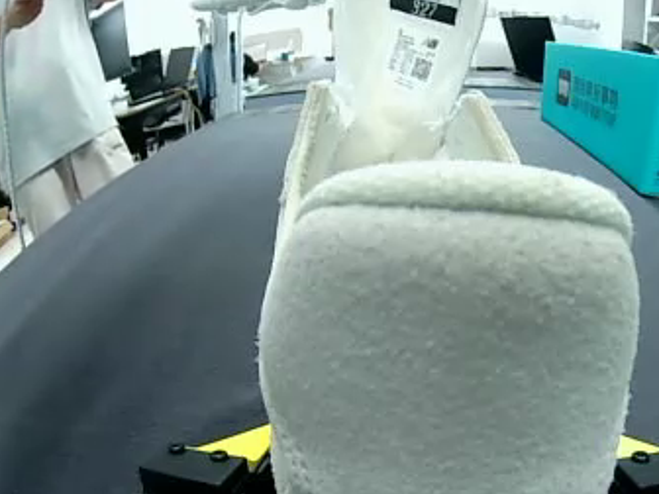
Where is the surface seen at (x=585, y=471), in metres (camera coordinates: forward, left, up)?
(0.051, -0.040, -0.038)

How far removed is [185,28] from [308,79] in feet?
10.48

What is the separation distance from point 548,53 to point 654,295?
1.727 feet

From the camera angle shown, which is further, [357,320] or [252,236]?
[252,236]

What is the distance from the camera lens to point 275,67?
4.09m

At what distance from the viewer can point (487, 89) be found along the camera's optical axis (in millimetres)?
1104

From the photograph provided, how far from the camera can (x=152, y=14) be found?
12.278 ft

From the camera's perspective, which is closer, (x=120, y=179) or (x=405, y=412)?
(x=405, y=412)

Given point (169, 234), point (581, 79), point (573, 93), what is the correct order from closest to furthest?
point (169, 234)
point (581, 79)
point (573, 93)

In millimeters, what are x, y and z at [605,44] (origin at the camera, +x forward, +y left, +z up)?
(3525, -2955, 2445)

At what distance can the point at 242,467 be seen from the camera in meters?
0.08

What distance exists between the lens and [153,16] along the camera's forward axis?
3752 mm

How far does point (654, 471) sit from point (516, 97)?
1.22m

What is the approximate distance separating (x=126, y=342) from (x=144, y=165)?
0.47m

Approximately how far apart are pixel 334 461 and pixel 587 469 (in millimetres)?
43

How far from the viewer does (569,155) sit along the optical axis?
42.4 centimetres

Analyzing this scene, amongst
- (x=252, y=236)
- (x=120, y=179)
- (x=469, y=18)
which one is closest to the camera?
(x=469, y=18)

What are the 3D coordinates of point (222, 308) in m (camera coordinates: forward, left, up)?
(0.232, 0.063, -0.034)

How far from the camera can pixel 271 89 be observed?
4.477 ft

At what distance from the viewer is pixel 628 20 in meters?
3.29

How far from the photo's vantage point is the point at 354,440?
5.9 cm

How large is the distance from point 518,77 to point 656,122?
1231 millimetres

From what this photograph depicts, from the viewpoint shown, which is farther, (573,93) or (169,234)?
(573,93)
